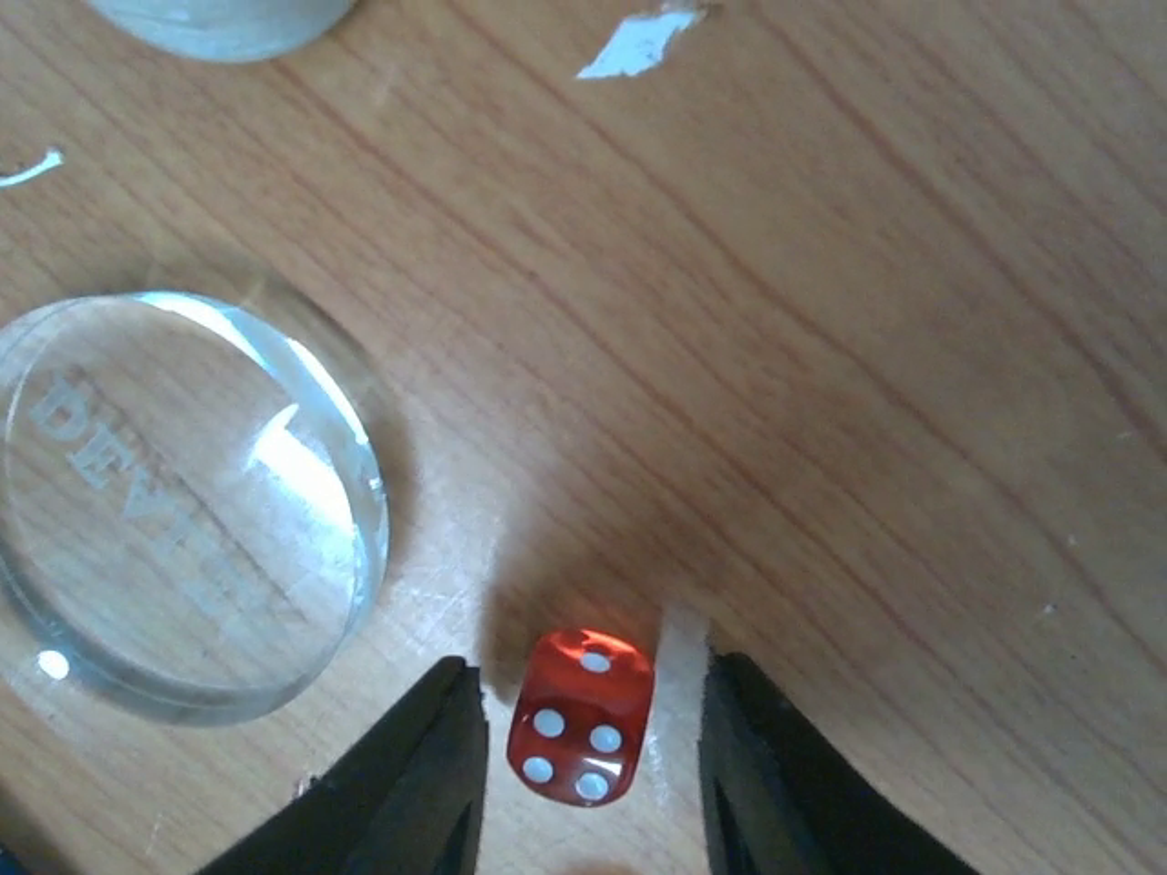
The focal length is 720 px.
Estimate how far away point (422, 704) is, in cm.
7.4
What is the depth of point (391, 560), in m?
0.098
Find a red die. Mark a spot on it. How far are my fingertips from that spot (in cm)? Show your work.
Where the fingertips would meet: pixel (592, 689), depth: about 9.5 cm
Red die: pixel (580, 711), depth: about 8.4 cm
Forward = object depth - fingertip depth = 8.4 - 9.5 = -1.1 cm
Right of the fingertips: about -0.2 cm
Down from the fingertips: about -0.1 cm
Distance = sqrt(forward^2 + right^2 + down^2) = sqrt((-1.1)^2 + (-0.2)^2 + (-0.1)^2) = 1.1 cm
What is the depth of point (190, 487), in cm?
10.0
